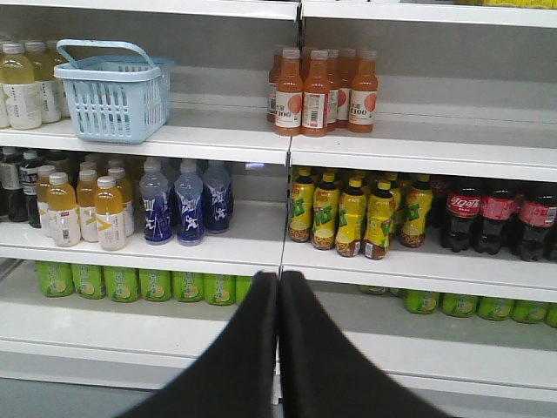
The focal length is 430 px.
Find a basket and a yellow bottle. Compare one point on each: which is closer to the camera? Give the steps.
Basket: pixel (117, 93), depth ≈ 88.0 cm
Yellow bottle: pixel (63, 206), depth ≈ 105.3 cm
Compare the depths: 88.0 < 105.3
Closer to the camera: basket
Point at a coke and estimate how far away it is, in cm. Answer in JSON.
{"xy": [463, 199], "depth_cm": 109.3}
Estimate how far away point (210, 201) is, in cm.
115.9
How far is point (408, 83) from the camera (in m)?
1.196
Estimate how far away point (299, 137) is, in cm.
104.0
